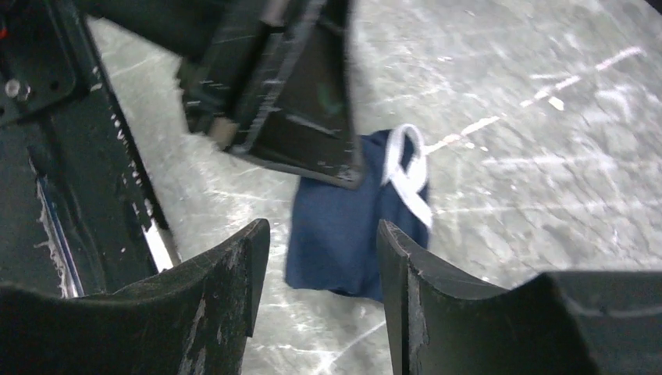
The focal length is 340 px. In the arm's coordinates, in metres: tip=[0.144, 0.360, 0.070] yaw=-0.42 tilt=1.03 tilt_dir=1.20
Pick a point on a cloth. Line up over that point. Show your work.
Cloth: pixel (336, 212)
Going straight down, the gripper lands at: (331, 230)
Error right in the image ≈ 0.003 m
Error up in the image ≈ 0.009 m
Image right, in the arm's axes = (cos(yaw), sin(yaw)) = (cos(-0.42), sin(-0.42)) = (0.913, -0.408)
Image up, in the arm's axes = (-sin(yaw), cos(yaw)) = (0.408, 0.913)
Move = error right × image right + error up × image up = 0.003 × (0.913, -0.408) + 0.009 × (0.408, 0.913) = (0.006, 0.007) m
Goal = tip + move = (0.144, 0.360) + (0.006, 0.007) = (0.150, 0.367) m
Length of the move = √(0.006² + 0.007²) = 0.009 m
Lined up to begin with (within 0.02 m)? 0.009 < 0.02, so yes
